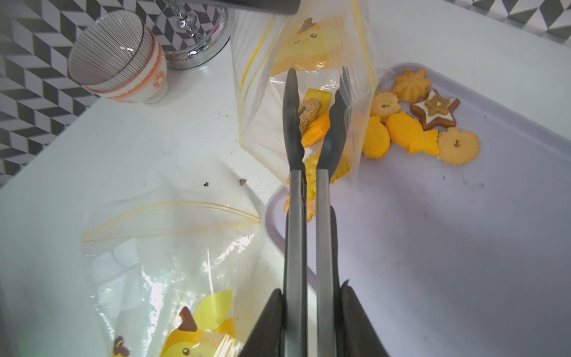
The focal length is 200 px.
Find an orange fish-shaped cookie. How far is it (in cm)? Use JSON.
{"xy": [417, 140], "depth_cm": 21.3}
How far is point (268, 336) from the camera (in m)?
0.066
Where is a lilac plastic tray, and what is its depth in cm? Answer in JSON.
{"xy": [455, 239], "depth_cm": 19.1}
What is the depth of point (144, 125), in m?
0.306
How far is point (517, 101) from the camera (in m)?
0.226
